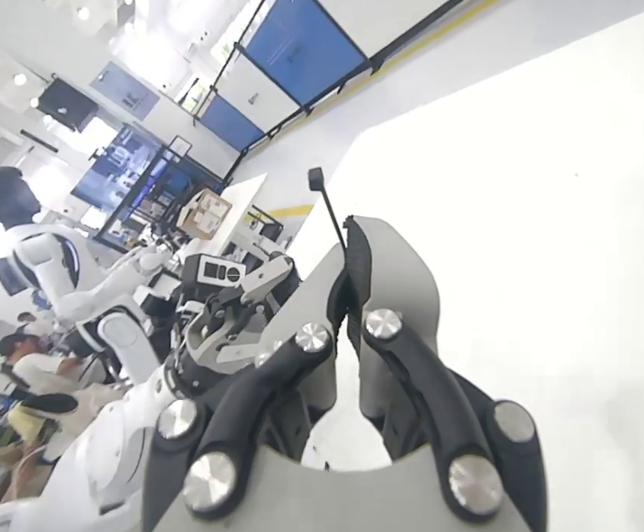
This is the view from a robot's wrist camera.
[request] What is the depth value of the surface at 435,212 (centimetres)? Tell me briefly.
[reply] The camera sees the surface at 435,212 at a depth of 44.5 cm.
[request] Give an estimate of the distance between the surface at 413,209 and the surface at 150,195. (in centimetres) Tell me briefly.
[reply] From the surface at 413,209 to the surface at 150,195 it is 413.3 cm.
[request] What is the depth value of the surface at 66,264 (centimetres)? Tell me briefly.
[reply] In camera coordinates, the surface at 66,264 has a depth of 146.2 cm.
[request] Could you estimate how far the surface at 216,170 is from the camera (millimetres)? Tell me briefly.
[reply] The z-distance from the camera to the surface at 216,170 is 4969 mm.
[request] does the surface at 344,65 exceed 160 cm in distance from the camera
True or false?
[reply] True
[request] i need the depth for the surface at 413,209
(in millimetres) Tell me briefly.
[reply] The z-distance from the camera to the surface at 413,209 is 484 mm.
